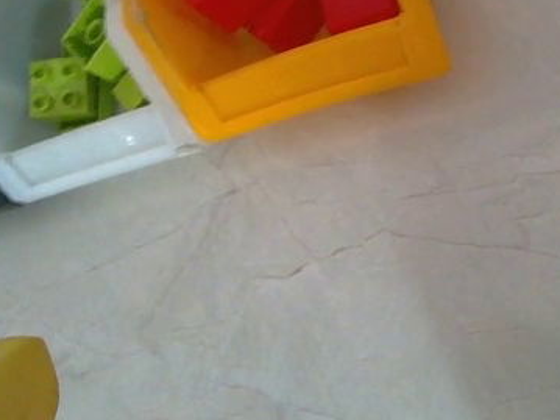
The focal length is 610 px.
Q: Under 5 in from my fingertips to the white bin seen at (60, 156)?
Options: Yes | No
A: No
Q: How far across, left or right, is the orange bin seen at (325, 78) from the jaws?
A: Left 0.5 in.
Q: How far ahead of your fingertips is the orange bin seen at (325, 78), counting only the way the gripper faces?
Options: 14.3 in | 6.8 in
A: 6.8 in
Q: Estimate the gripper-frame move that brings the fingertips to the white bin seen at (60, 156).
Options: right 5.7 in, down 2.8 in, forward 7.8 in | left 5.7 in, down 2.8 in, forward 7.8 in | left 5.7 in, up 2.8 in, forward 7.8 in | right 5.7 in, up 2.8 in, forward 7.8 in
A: left 5.7 in, down 2.8 in, forward 7.8 in
